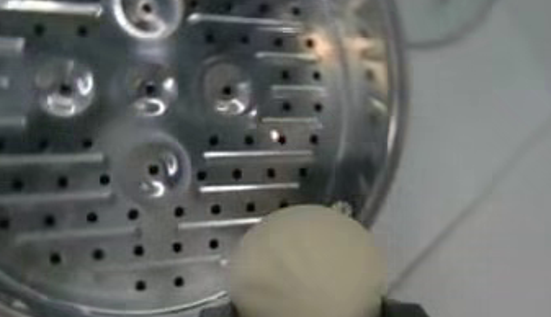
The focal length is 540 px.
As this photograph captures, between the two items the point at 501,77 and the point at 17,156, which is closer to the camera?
the point at 17,156

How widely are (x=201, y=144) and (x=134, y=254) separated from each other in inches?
3.32

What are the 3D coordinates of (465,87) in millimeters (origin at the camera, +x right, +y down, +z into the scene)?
(217, -80, 616)

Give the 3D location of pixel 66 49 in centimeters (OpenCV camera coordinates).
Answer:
(-12.9, -6.7, 33.9)

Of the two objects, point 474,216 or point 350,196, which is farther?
point 474,216

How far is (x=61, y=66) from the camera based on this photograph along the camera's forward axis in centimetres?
33.7

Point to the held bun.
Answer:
(308, 276)

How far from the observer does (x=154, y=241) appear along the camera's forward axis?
0.352 metres

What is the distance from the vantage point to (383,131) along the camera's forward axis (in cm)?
34.3

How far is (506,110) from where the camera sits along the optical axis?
25.03 inches

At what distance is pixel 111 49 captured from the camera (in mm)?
348

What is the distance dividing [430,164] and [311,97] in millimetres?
255

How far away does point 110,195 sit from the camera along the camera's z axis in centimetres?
34.4

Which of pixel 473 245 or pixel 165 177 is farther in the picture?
pixel 473 245

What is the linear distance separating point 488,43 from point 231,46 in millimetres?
383

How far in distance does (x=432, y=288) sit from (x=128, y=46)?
0.401 m

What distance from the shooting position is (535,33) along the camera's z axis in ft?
2.162

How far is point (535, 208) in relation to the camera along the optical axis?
2.057ft
